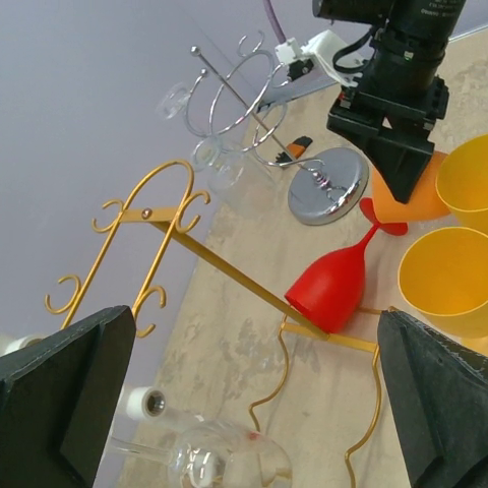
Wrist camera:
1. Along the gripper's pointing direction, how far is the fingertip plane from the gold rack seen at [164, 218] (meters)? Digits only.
0.155
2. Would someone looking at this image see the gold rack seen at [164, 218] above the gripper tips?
yes
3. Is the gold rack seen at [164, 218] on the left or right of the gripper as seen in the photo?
left
